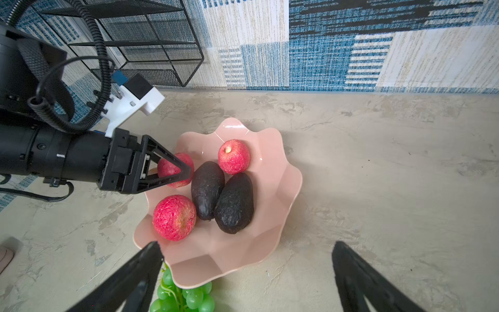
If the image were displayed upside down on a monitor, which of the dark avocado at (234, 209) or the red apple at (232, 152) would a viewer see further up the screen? the dark avocado
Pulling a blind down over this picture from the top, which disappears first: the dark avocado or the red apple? the red apple
